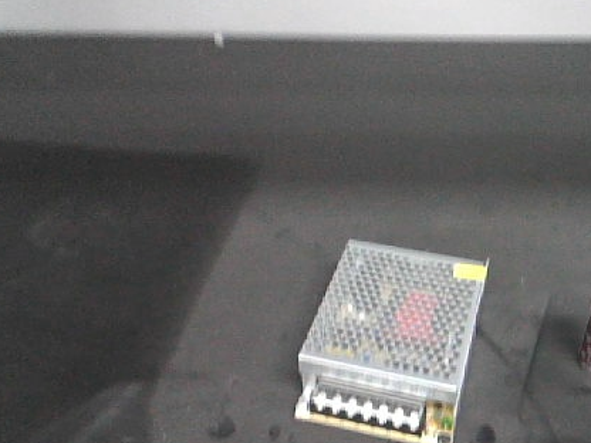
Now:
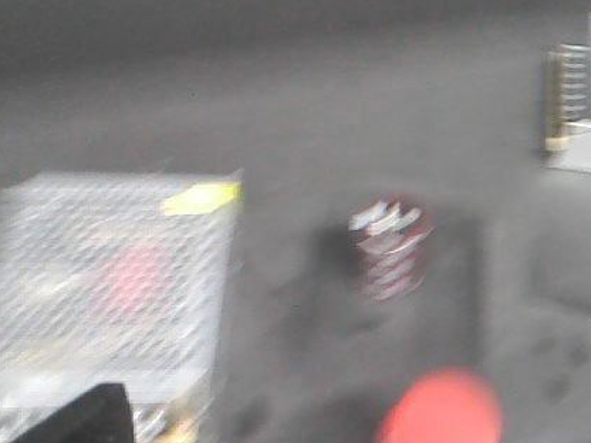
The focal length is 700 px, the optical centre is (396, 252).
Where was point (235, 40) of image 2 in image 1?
[493, 176]
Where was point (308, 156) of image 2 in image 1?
[541, 264]
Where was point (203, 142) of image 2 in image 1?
[462, 241]
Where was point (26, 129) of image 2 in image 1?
[340, 214]
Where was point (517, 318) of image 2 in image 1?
out of view
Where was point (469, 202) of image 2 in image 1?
out of view
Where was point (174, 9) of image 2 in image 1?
[450, 150]
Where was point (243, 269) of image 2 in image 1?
[483, 333]
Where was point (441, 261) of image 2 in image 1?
out of view
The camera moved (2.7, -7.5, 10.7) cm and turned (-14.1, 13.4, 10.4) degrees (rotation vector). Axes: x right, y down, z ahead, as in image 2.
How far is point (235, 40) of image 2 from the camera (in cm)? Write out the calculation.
In image 1: (493, 176)
Lens distortion: small
Corrected for the turn = (493, 176) rotated by (14.1, -13.4, -10.4) degrees = (297, -9)
Disparity in x = 297 − 235 = 62 px
Pixels from centre = 297 − 396 = -99 px
Depth = (focal length × move right − pixels from centre × move ahead) / disparity = (700 × 2.7 − (-99) × 10.7) / 62 = (1890 − (-1059.3)) / 62 = 2949.3 / 62 = 47.6 cm
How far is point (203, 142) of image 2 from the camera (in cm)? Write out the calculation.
In image 1: (462, 241)
Lens distortion: small
Corrected for the turn = (462, 241) rotated by (14.1, -13.4, -10.4) degrees = (277, 67)
Disparity in y = 67 − 142 = -75 px
Pixels from centre = 67 − 252 = -185 px
Depth = (focal length × move down − pixels from centre × move ahead) / disparity = (700 × (-7.5) − (-185) × 10.7) / (-75) = (-5250 − (-1979.5)) / (-75) = -3270.5 / (-75) = 43.6 cm
